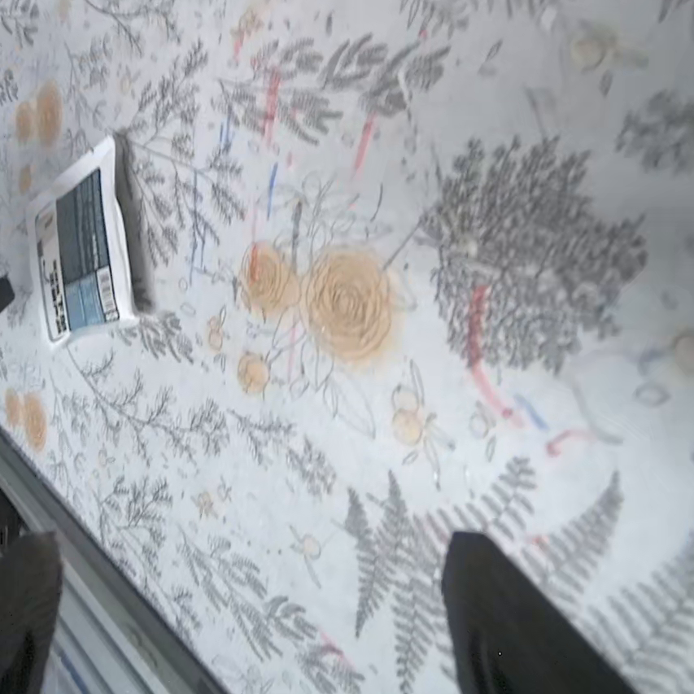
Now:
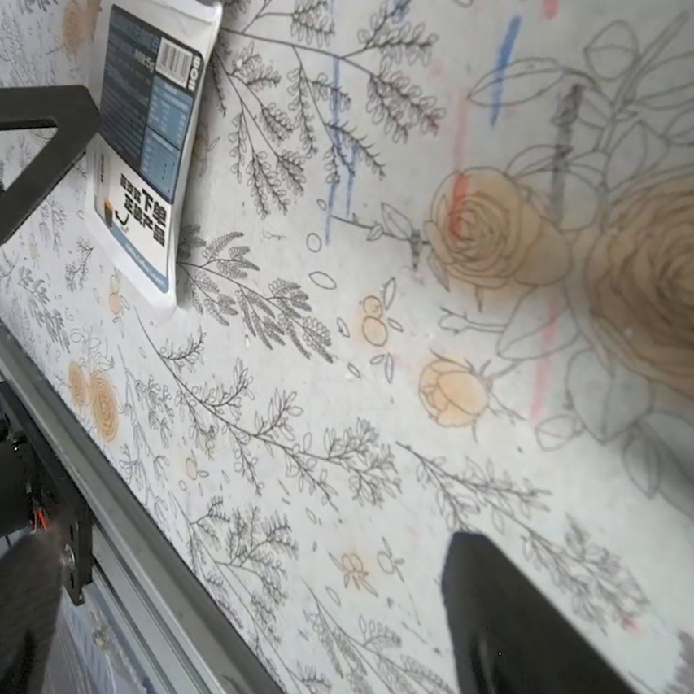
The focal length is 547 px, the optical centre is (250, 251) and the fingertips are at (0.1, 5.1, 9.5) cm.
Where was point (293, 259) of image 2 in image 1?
[171, 296]
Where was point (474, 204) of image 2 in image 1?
[261, 261]
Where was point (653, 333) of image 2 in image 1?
[332, 329]
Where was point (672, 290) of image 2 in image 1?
[337, 306]
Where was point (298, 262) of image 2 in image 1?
[174, 297]
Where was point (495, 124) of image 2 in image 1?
[269, 217]
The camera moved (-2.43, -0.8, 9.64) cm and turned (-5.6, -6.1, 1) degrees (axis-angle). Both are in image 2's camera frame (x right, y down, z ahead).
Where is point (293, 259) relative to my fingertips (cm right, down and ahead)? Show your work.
In image 1: (171, 296)
Lens distortion: small
Without the rotation = (171, 296) rotated by (5.6, 6.1, -1) degrees = (230, 243)
Disparity in x = 230 - 293 = -63 px
Pixels from centre = 230 - 250 = -20 px
Depth = (focal length * move right - pixels from centre * move ahead) / disparity = (547 * (-2.43) - (-20) * 9.64) / (-63) = (-1329.21 - (-192.8)) / (-63) = -1136.41 / (-63) = 18.0 cm
Right of the camera = (x - centre x) * depth / focal length = (293 - 250) * 18.0 / 547 = 1.4 cm
Down from the camera = (y - centre y) * depth / focal length = (259 - 251) * 18.0 / 547 = 0.3 cm
From the fingertips = (right, down, depth) - fingertips = (1.4, 0.3, 18.0) - (0.1, 5.1, 9.5) = (1.3, -4.8, 8.5) cm
Would closing now pinch that exact spot? no
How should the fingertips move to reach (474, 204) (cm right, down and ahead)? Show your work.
In image 1: (261, 261)
Lens distortion: small
Without the rotation = (261, 261) rotated by (5.6, 6.1, -1) degrees = (319, 207)
Disparity in x = 319 - 474 = -155 px
Pixels from centre = 319 - 250 = 69 px
Depth = (focal length * move right - pixels from centre * move ahead) / disparity = (547 * (-2.43) - 69 * 9.64) / (-155) = (-1329.21 - 665.16) / (-155) = -1994.37 / (-155) = 12.9 cm
Right of the camera = (x - centre x) * depth / focal length = (474 - 250) * 12.9 / 547 = 5.3 cm
Down from the camera = (y - centre y) * depth / focal length = (204 - 251) * 12.9 / 547 = -1.1 cm
From the fingertips = (right, down, depth) - fingertips = (5.3, -1.1, 12.9) - (0.1, 5.1, 9.5) = (5.2, -6.2, 3.4) cm
Would closing now pinch that exact spot? no
